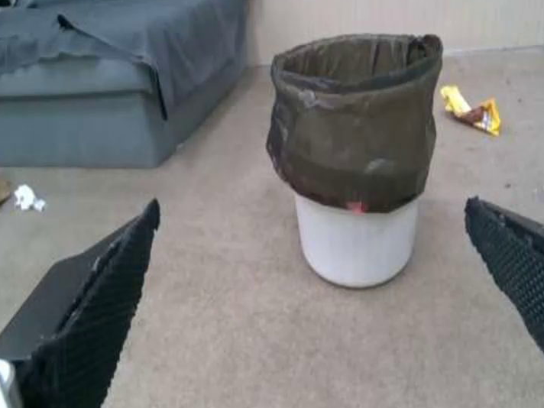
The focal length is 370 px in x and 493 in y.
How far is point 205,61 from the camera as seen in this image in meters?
1.191

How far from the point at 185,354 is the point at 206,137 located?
701 millimetres

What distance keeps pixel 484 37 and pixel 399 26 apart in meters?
0.334

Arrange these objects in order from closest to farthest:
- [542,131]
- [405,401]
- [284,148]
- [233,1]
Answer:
1. [405,401]
2. [284,148]
3. [542,131]
4. [233,1]

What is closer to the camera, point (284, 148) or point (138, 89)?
point (284, 148)

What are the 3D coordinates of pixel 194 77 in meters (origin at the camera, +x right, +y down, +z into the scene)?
(-0.229, -0.281, 1.125)

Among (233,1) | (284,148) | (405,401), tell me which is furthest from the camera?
(233,1)

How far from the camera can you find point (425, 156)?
20.53 inches

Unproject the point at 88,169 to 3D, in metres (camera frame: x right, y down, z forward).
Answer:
(-0.533, -0.075, 1.103)

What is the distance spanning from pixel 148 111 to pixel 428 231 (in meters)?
0.724

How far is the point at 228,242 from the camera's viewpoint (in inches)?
29.12

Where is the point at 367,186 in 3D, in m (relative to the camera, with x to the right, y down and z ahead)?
(0.126, -0.017, 0.496)

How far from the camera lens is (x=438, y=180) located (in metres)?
0.804

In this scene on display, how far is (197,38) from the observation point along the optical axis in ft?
3.734

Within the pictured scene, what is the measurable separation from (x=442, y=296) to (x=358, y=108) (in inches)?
10.35

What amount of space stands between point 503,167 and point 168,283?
725 millimetres

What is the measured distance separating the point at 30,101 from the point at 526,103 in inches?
55.93

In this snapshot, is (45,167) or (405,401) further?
(45,167)

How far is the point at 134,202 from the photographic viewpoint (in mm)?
909

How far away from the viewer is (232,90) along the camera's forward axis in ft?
4.897

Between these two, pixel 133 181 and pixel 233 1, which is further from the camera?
pixel 233 1

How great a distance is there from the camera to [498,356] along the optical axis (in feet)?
1.561

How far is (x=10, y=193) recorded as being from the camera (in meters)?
1.023
